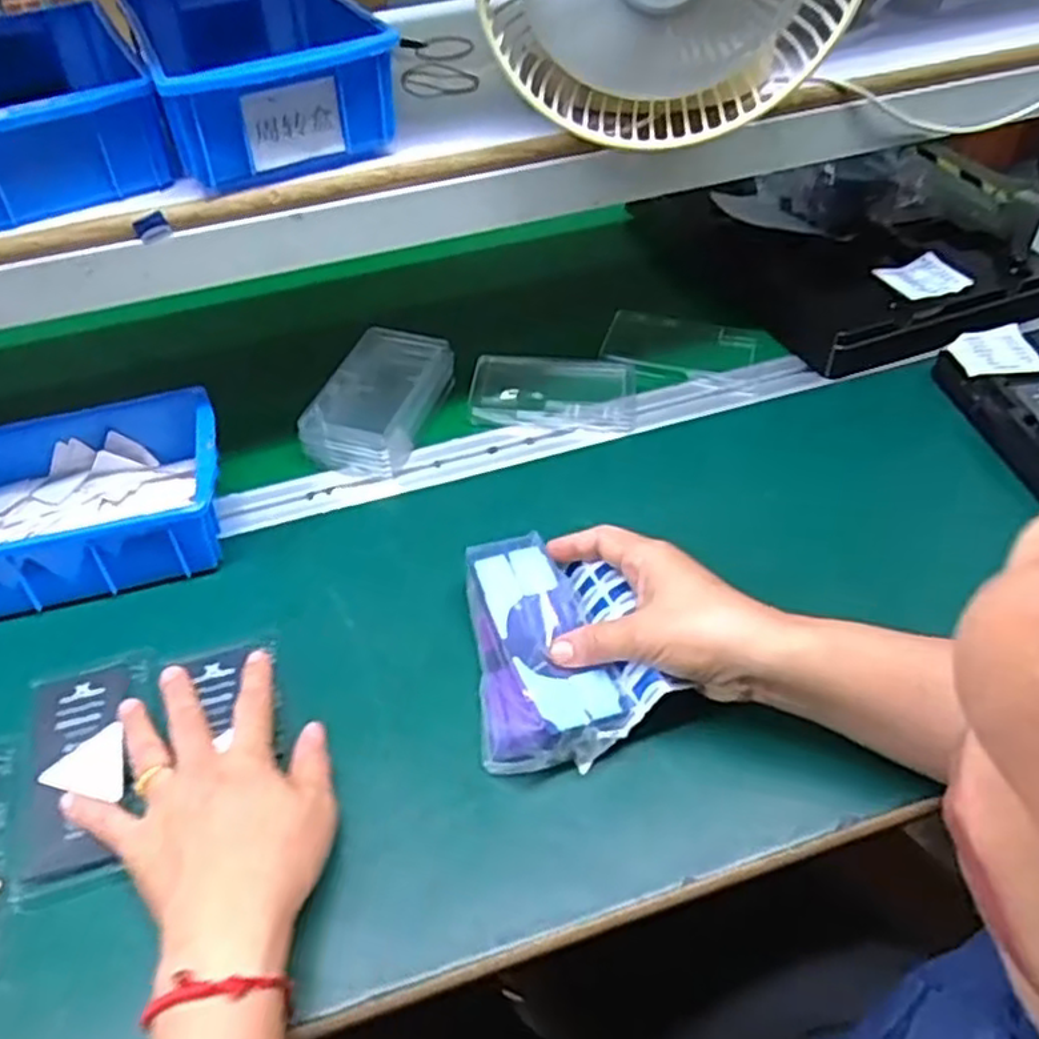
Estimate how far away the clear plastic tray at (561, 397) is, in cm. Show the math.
Endpoints: (470, 388), (633, 396)
Real size ~ 13.3 cm
Apparent size = sqrt((633 - 470)**2 + (396 - 388)**2) = 163 px
Focal length ~ 840 px
Distance = focal length * real size / apparent size = 840 * 13.3 / 163 = 68.5 cm
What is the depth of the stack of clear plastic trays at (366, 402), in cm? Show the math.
Endpoints: (418, 334), (335, 471)
Real size ~ 12.6 cm
Apparent size = sqrt((418 - 335)**2 + (471 - 334)**2) = 160 px
Distance = focal length * real size / apparent size = 840 * 12.6 / 160 = 66.2 cm
